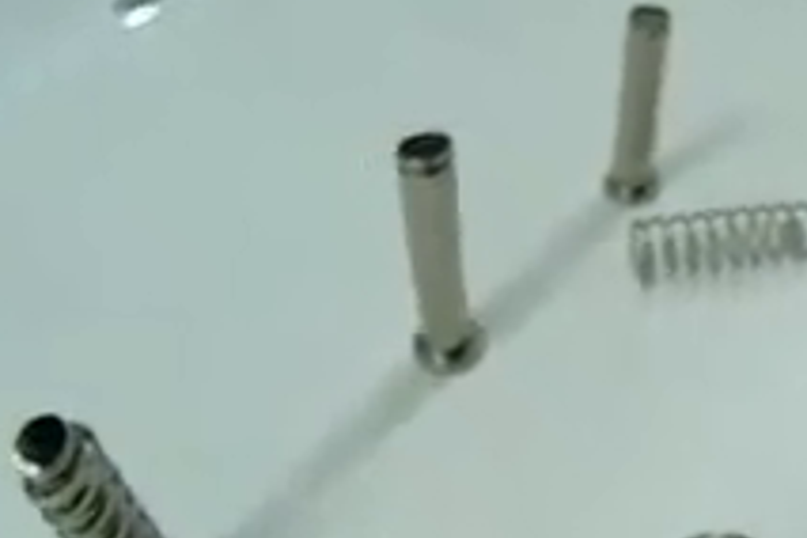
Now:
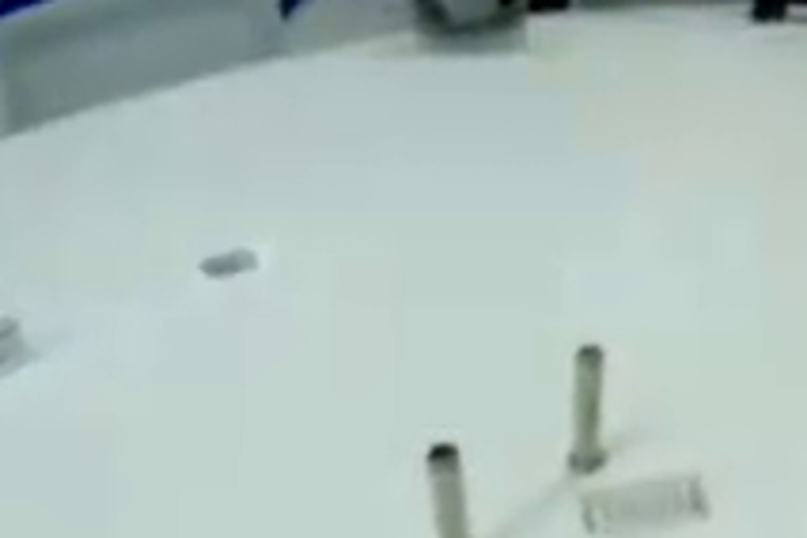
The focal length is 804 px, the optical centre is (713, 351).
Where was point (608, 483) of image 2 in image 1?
[667, 213]
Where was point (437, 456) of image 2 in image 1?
[414, 156]
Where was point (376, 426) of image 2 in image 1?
[324, 156]
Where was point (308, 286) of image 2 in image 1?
[244, 6]
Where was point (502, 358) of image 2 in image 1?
[499, 63]
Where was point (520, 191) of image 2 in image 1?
out of view
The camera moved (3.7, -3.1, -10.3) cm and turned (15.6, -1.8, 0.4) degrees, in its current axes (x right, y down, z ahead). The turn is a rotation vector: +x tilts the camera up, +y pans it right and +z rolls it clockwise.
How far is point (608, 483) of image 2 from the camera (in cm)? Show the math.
Same point in image 1: (667, 213)
Lens distortion: small
Corrected for the turn = (667, 213) rotated by (-15.6, 1.8, -0.4) degrees = (693, 434)
Shift in x = 693 − 608 = 85 px
Pixels from centre = 693 − 713 = -20 px
Depth = (focal length × move right − pixels from centre × move ahead) / shift = (804 × 3.7 − (-20) × (-10.3)) / 85 = (2974.8 − 206) / 85 = 2768.8 / 85 = 32.6 cm
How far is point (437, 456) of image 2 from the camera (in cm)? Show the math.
Same point in image 1: (414, 156)
Lens distortion: too large to triangulate
Depth ≈ 25.5 cm
